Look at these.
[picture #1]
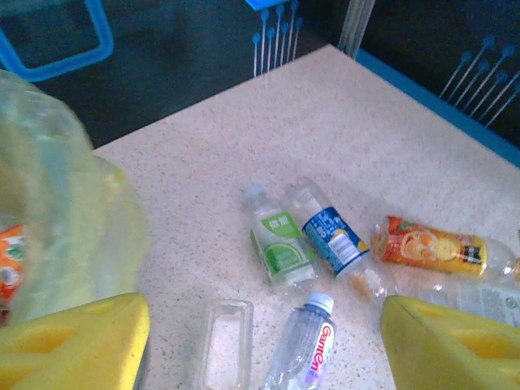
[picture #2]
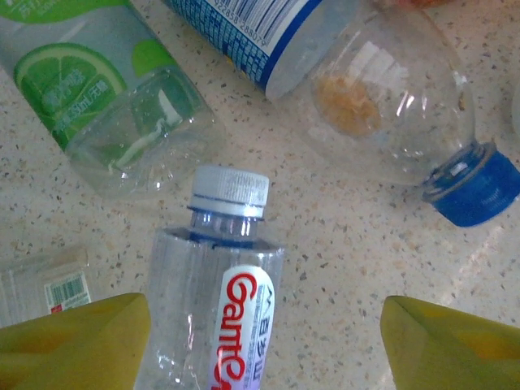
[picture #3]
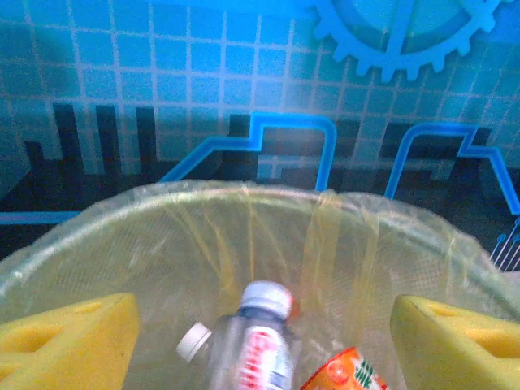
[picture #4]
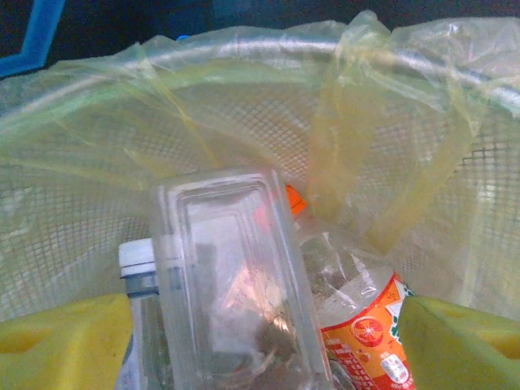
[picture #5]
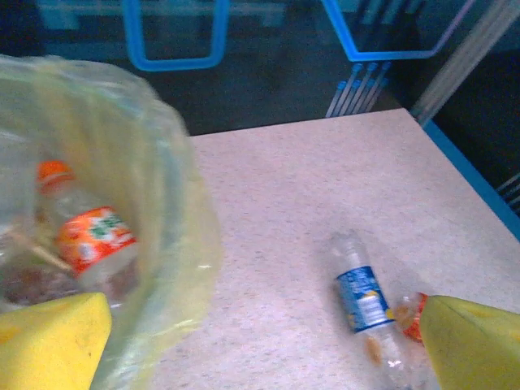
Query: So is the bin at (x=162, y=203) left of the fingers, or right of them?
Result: Left
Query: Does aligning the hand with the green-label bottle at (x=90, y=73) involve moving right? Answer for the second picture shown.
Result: No
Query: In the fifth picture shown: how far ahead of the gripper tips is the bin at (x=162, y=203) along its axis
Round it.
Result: 9 centimeters
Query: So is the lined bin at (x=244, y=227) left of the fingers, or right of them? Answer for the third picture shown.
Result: Left
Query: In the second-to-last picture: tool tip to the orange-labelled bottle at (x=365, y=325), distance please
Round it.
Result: 8 centimeters
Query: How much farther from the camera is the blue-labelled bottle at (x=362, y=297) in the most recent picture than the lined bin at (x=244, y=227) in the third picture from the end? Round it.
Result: 16 centimeters
